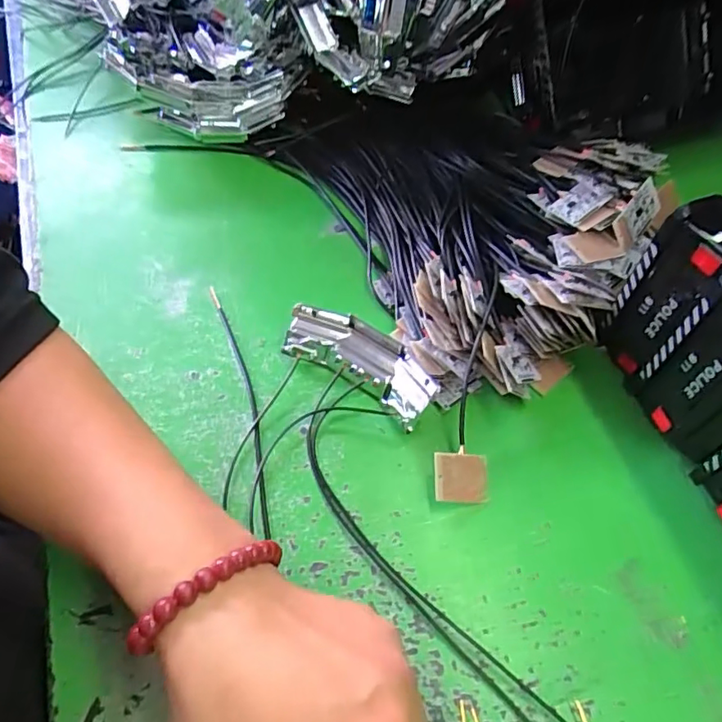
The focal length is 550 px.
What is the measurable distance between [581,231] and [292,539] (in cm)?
25.5

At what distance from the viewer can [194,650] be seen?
18.2 cm

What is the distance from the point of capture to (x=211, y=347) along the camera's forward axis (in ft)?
1.141

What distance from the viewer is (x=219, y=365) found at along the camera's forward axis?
341 mm

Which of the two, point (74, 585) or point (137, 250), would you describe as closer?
point (74, 585)

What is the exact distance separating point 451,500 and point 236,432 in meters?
0.126

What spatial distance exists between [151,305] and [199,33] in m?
0.256

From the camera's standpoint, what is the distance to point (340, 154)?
0.443 m

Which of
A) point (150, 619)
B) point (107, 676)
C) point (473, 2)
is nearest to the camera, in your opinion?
point (150, 619)

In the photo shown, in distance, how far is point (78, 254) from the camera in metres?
0.394

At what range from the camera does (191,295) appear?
0.371 m

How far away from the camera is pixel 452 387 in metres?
0.330

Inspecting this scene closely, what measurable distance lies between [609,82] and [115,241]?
0.426 meters

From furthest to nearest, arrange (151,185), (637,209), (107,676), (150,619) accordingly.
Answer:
(151,185), (637,209), (107,676), (150,619)

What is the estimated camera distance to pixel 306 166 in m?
0.448

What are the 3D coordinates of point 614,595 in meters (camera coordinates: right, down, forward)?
(0.127, 0.118, 0.276)

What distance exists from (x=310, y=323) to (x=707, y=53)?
43.2cm

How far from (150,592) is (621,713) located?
0.213m

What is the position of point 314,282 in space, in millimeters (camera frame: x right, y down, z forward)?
(-33, -56, 388)

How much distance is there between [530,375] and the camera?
32.0cm

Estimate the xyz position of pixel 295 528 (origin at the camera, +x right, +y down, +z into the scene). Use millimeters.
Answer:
(-34, 87, 286)

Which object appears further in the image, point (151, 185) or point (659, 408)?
point (151, 185)
